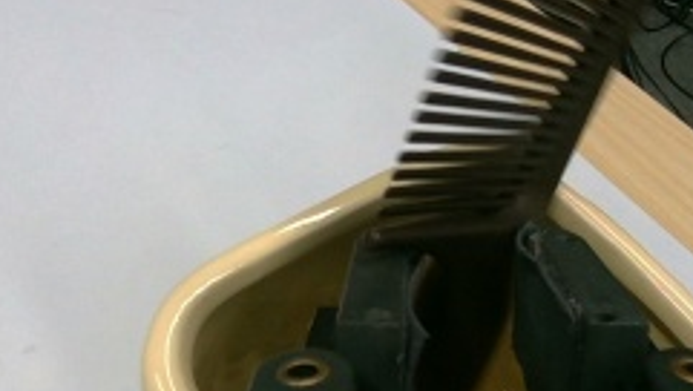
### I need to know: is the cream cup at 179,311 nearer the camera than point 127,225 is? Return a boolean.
True

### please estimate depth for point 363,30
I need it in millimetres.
325

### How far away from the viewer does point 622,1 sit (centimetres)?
8.3

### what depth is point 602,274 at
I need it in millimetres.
78

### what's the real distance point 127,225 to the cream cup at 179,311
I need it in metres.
0.153

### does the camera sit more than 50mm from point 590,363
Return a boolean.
True

